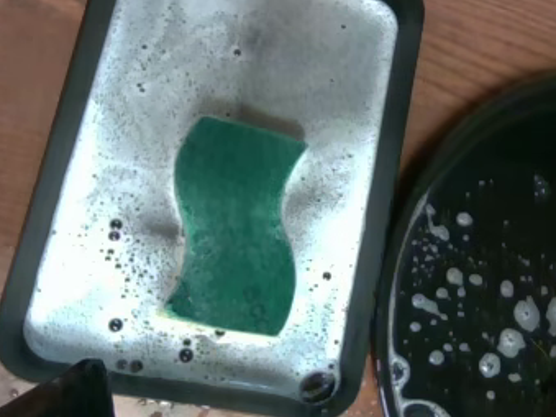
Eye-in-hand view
What horizontal-and-vertical displacement aligns the gripper with the rectangular grey metal tray at <250, 28>, in mm? Format: JSON Use signs: + is right and down.
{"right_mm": -47, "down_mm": -23}
left or right of the gripper, the green sponge at <235, 161>? Format: JSON
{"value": "left"}
how far till the fingertips are even with the rectangular grey metal tray at <250, 28>
I need it in mm. Format: JSON
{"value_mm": 273}
What's the approach-axis offset to the green sponge at <235, 161> from the fingertips, in mm? Format: JSON
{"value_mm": 202}
